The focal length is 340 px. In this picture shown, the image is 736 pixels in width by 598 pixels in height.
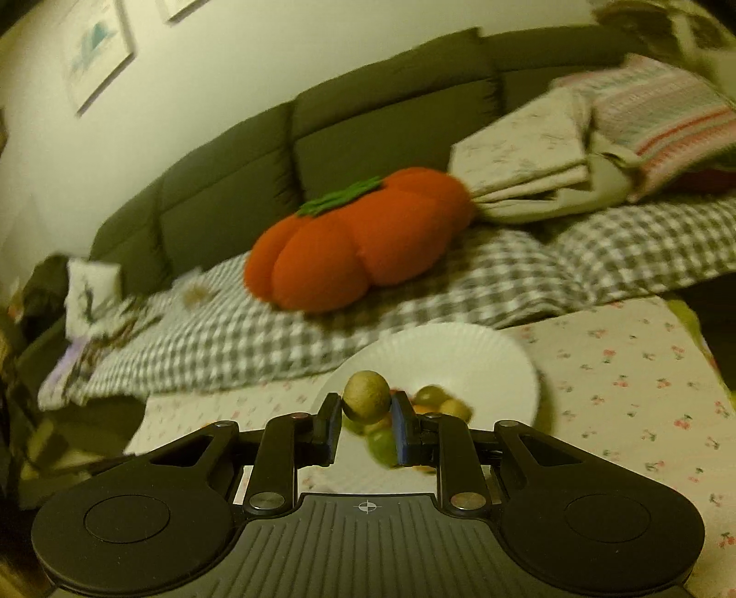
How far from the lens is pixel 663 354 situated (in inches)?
9.33

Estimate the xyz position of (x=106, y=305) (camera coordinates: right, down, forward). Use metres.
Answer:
(-1.029, -0.053, 1.056)

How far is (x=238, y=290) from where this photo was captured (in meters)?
0.663

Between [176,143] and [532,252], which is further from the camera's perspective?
[176,143]

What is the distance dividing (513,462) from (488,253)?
417 millimetres

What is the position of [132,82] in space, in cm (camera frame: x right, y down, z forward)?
(-96.3, -96.2, 88.9)

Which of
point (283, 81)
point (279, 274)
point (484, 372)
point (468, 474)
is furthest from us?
point (283, 81)

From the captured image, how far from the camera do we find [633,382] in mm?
241

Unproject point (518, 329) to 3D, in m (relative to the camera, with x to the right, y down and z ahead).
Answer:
(0.158, 0.011, 0.341)

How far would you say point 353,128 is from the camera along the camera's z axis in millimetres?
810

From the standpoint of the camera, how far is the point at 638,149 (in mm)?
348

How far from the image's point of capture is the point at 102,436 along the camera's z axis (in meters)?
0.787

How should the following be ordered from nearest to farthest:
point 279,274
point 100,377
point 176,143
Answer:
point 279,274 < point 100,377 < point 176,143

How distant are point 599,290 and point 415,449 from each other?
348 millimetres

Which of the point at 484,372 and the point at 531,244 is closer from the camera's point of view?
the point at 484,372

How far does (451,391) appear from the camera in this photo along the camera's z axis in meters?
0.329

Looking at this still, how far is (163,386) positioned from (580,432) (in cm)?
62.1

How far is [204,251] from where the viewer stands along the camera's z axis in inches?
39.94

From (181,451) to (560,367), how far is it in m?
0.327

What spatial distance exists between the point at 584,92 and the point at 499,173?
24.2cm

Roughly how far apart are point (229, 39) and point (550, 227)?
1179 millimetres

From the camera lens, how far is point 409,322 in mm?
409

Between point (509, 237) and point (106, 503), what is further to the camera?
point (509, 237)
